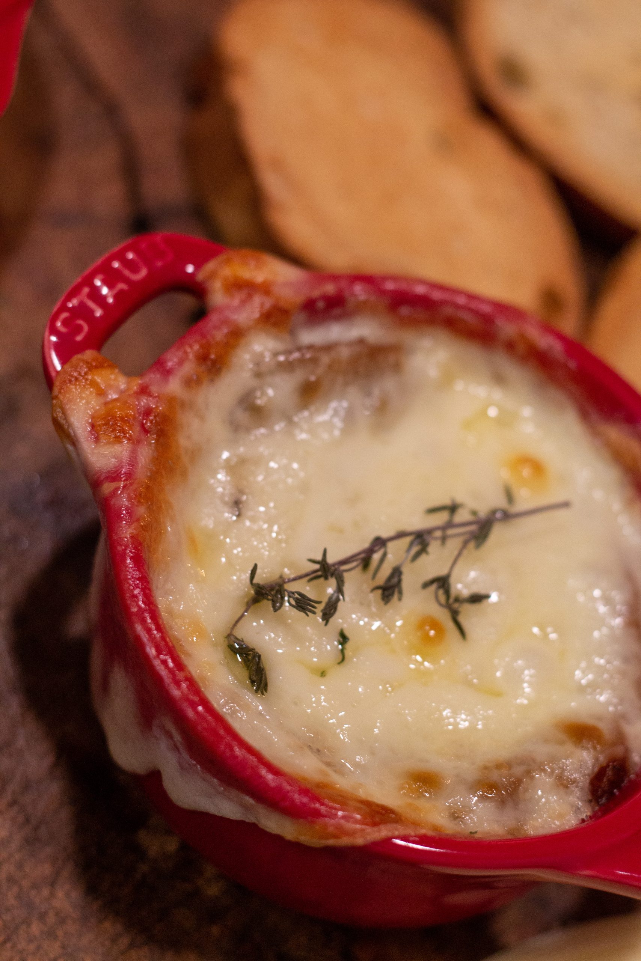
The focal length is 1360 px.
From where the picture was taken, the spot at 45,678 is about 0.280 m away.
The direct distance between the bowl handle @ 121,291 and the thyme sprig @ 390,582 works out to 0.075 m.
The thyme sprig lies at roughly 0.253 m from the camera.
Along the camera's viewing axis, the bowl handle @ 121,291 is 0.258 m out.
In camera coordinates, the thyme leaf @ 249,662 has a depth of 0.235 m.
Judging by eye, the spot at 49,523 is 0.300 m from the camera.
